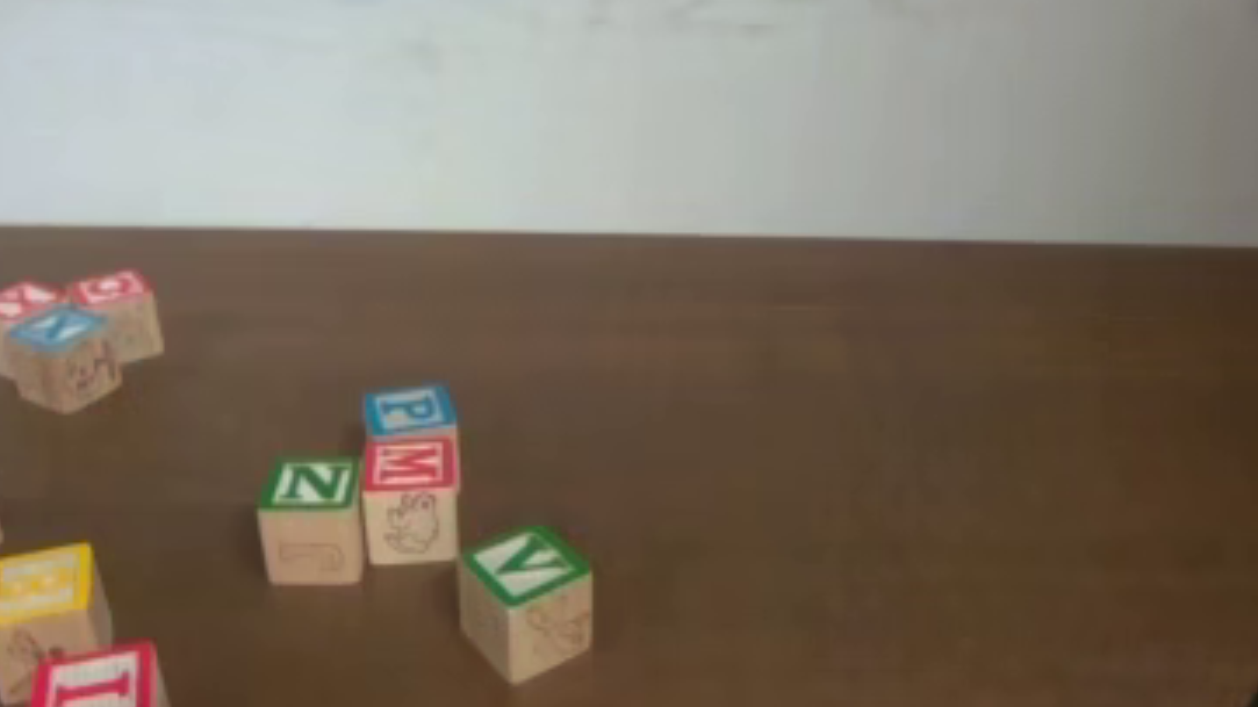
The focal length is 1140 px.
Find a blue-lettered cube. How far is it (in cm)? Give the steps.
Location: (67, 370)
Edges: (14, 380), (108, 343)
Size in the image = sqrt((108 - 14)^2 + (380 - 343)^2) = 101 px
Physical size ≈ 4.1 cm
Depth = focal length * physical size / size in the image = 1140 * 4.1 / 101 = 46.3 cm
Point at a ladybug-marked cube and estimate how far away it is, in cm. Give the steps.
Location: (524, 576)
Edges: (497, 541), (558, 663)
Size in the image = sqrt((558 - 497)^2 + (663 - 541)^2) = 136 px
Physical size ≈ 4.0 cm
Depth = focal length * physical size / size in the image = 1140 * 4.0 / 136 = 33.5 cm
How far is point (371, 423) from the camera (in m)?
0.40
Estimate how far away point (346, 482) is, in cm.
36.8
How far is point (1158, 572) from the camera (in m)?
0.38
